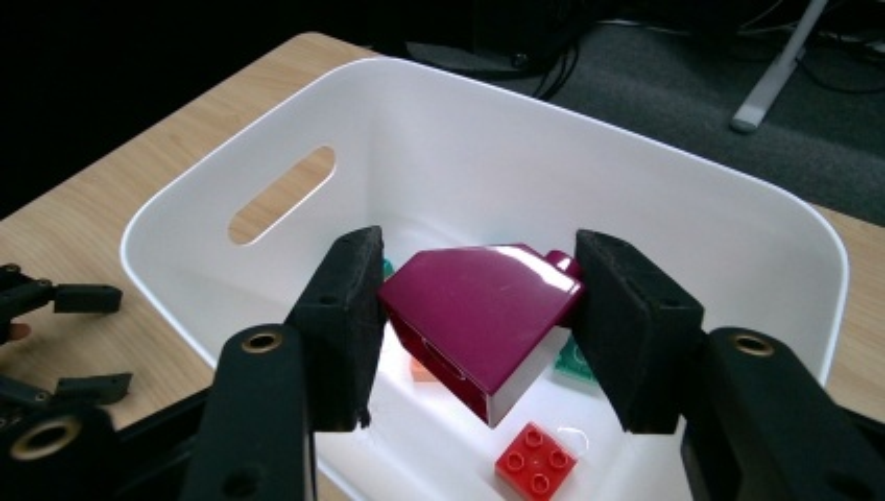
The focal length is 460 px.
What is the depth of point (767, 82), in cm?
141.1
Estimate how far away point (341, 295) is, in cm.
7.5
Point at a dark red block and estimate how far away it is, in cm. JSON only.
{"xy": [481, 307], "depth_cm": 9.2}
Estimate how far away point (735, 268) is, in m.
0.21
